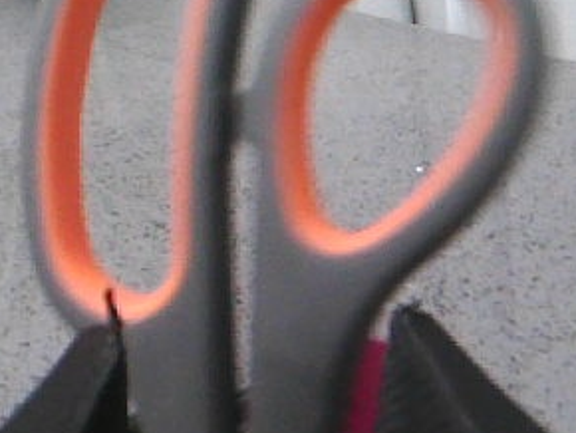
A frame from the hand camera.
i need the depth for the spot at (418, 380)
10.0 centimetres
Depth of the spot at (193, 332) from the viewer?
11.1 centimetres
How far is the spot at (400, 422) from where the picture was taken?
10.9 centimetres
